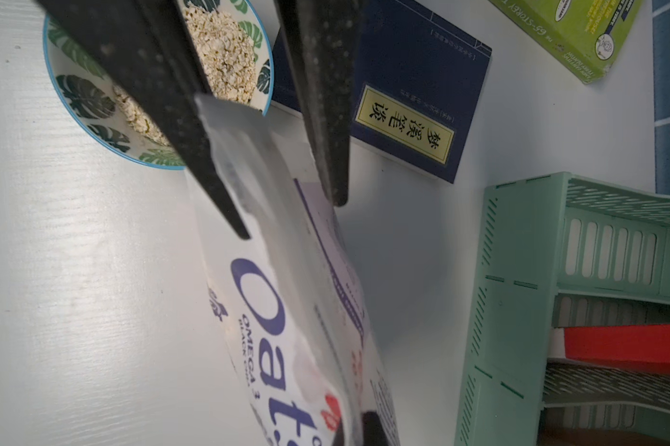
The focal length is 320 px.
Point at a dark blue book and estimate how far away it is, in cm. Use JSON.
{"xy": [422, 63], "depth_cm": 30.1}
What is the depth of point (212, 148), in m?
0.068
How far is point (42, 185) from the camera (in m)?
0.229
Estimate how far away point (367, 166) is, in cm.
29.6
